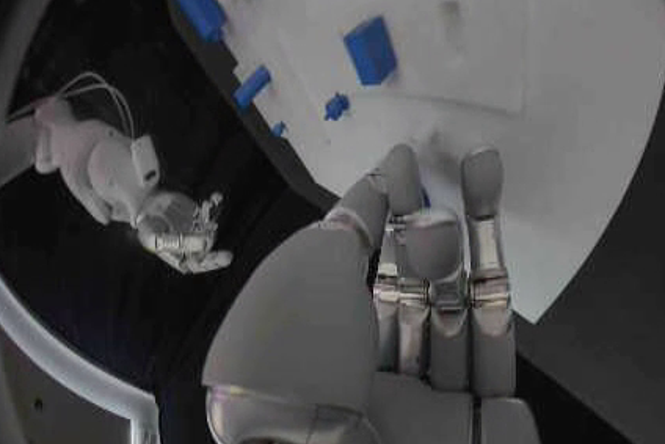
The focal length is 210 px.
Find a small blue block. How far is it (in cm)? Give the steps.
Position in the image: (370, 49)
Opposite edges: (361, 23), (381, 81)
Span in pixels = sqrt((381 - 361)^2 + (81 - 23)^2) = 61 px
Actual span ≈ 2.3 cm
Distance = focal length * actual span / span in pixels = 210 * 2.3 / 61 = 7.9 cm
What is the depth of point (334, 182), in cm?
31.7
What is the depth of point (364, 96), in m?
0.131
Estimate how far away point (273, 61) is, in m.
0.156
